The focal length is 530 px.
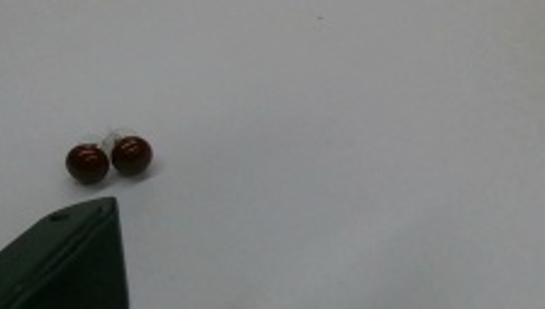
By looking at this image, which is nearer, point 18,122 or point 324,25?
point 18,122

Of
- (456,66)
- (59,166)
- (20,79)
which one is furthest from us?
(456,66)

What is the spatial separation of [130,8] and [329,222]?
124mm

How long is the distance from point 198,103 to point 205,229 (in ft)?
0.169

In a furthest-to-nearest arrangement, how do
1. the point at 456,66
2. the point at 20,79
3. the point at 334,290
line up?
the point at 456,66
the point at 20,79
the point at 334,290

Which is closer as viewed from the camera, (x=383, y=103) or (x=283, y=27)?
(x=383, y=103)

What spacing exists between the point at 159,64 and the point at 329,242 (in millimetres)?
93

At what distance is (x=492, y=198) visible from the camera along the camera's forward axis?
0.528 feet

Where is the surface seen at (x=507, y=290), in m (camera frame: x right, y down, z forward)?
(0.064, 0.037, 0.139)

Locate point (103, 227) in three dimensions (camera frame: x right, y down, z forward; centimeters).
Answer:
(-2.5, 1.1, 8.0)

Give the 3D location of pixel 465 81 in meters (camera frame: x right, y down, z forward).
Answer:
(0.074, -0.028, 0.200)

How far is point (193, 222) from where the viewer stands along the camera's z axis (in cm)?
14.8

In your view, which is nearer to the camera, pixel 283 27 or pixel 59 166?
pixel 59 166

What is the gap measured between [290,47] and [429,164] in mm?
72

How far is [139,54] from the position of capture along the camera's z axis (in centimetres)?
19.7

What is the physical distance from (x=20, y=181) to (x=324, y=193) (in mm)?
88

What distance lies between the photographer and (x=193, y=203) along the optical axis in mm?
153

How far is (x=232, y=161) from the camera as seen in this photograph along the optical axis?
16.5 centimetres

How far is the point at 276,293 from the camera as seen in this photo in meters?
0.135

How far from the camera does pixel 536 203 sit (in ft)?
0.527

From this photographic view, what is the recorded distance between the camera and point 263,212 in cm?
15.2

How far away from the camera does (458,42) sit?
0.217 meters

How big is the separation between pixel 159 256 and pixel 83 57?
3.51 inches
